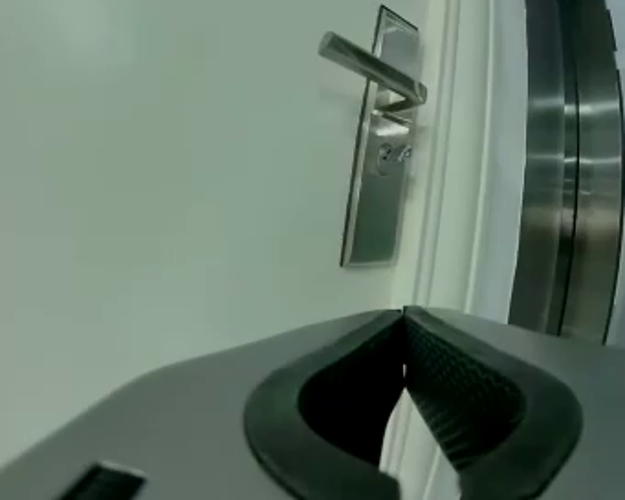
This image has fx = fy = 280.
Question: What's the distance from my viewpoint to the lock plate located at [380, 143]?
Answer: The depth is 0.292 m.

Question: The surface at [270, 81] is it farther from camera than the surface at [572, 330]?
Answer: No

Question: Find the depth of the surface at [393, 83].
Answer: I'd say 0.221 m.

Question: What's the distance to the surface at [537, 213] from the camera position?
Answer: Around 0.412 m.

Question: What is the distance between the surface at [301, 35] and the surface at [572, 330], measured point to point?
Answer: That's roughly 0.726 m.

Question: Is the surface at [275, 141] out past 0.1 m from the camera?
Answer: Yes

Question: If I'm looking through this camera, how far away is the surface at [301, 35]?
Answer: Roughly 0.234 m from the viewpoint.

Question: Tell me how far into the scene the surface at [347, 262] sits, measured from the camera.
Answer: It's about 0.311 m away.

